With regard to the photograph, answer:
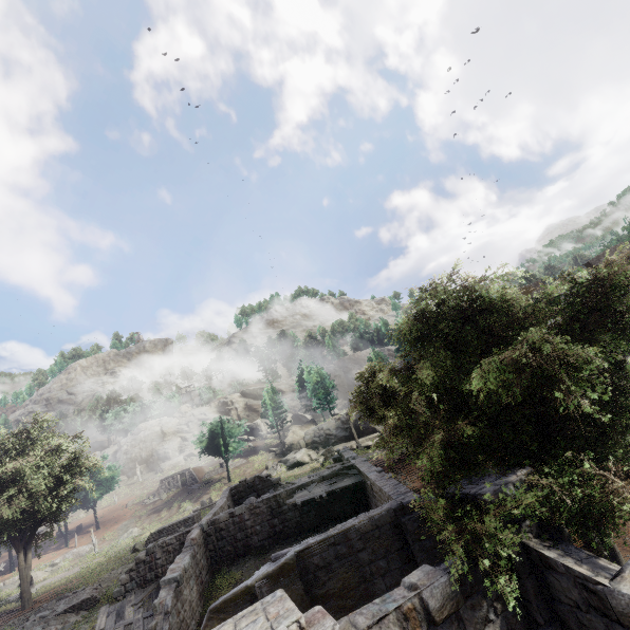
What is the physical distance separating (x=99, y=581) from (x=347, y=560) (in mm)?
18877

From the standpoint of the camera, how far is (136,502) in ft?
176

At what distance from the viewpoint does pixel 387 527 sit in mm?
11193

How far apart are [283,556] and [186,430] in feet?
251

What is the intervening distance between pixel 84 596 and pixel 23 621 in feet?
14.0

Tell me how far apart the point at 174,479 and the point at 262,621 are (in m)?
55.8

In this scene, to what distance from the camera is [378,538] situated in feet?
36.4

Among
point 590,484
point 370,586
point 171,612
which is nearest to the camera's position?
point 590,484

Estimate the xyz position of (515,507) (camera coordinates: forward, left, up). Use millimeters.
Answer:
(6274, -3671, -3585)

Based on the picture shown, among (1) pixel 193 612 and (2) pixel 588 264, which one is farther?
(2) pixel 588 264

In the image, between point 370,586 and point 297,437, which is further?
point 297,437

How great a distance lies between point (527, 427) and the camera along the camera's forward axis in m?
7.89

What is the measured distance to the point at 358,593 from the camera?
10524 mm

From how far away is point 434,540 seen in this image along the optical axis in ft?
35.9

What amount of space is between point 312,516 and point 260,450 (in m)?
39.5

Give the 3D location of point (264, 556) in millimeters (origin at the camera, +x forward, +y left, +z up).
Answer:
(18085, 2678, -12949)

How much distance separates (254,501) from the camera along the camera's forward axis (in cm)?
1963

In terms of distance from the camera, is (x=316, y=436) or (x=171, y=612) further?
(x=316, y=436)

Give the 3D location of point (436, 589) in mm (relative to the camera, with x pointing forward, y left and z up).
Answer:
(5526, -1950, -4468)

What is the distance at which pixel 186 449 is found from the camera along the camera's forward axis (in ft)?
252

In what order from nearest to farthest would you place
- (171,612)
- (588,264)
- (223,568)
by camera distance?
(171,612)
(223,568)
(588,264)

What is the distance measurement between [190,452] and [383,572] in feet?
244

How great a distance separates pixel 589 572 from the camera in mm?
5140
